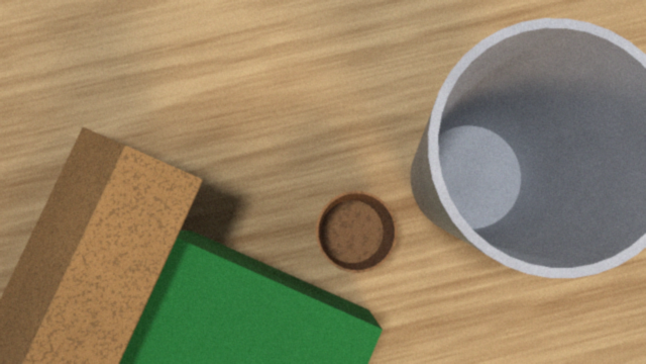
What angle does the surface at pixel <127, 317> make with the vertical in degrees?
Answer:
Around 58°
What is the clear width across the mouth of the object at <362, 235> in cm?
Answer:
Around 3.2 cm
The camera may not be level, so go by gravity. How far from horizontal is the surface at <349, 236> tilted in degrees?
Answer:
Around 0°
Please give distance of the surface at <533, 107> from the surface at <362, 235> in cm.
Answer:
Around 9.5 cm
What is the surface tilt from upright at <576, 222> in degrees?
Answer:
Around 6°
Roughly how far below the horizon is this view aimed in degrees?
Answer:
Around 85°
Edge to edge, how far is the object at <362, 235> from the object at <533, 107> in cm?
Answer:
Around 1.3 cm
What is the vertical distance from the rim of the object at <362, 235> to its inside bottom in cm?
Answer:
Around 3.4 cm
